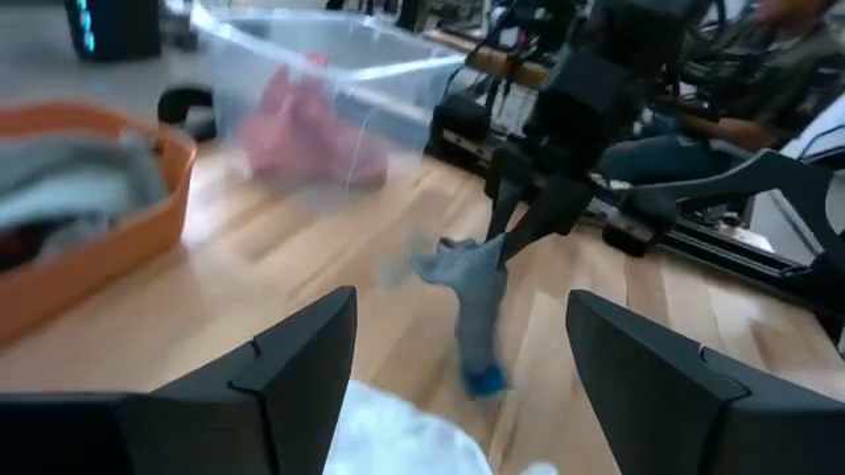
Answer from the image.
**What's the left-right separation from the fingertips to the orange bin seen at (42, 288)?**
Left by 24.0 centimetres.

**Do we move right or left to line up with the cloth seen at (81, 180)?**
Left.

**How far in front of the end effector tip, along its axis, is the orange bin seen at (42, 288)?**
Around 13.1 centimetres.

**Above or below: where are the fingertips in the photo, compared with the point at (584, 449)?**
Above.

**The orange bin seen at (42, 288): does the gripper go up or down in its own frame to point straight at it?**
Down.

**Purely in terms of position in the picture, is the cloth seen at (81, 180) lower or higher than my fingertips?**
Higher.

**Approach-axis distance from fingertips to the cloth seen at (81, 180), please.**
Around 18.7 centimetres.

